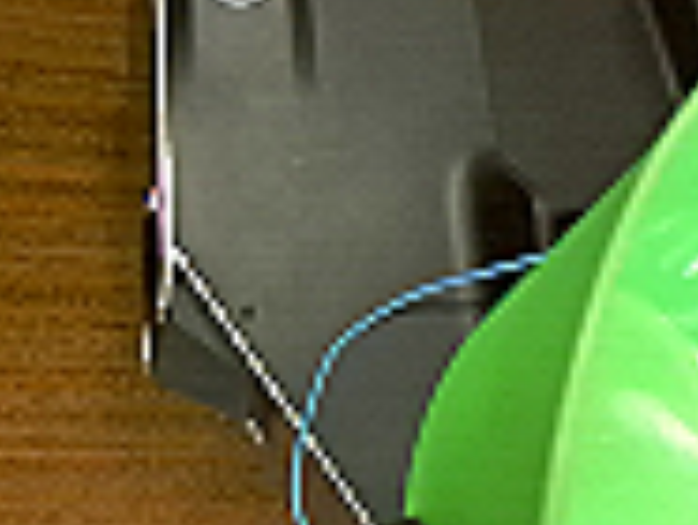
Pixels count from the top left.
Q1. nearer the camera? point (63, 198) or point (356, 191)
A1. point (356, 191)

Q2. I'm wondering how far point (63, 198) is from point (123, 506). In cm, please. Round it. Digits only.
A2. 31

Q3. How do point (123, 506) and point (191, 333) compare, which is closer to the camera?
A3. point (191, 333)

